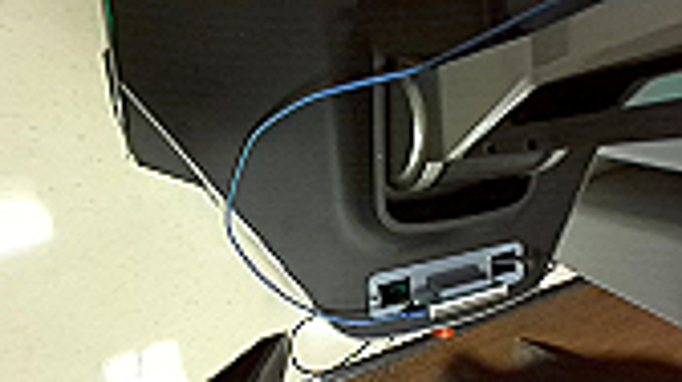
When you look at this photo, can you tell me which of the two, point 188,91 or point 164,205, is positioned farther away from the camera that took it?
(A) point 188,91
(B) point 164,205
(B)
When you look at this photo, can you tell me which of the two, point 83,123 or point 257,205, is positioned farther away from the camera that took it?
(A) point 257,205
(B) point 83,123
(B)
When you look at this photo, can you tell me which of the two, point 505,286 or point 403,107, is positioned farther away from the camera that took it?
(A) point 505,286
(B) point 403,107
(A)
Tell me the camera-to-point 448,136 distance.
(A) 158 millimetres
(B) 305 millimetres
(B)
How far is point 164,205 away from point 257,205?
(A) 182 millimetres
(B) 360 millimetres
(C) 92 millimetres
(B)
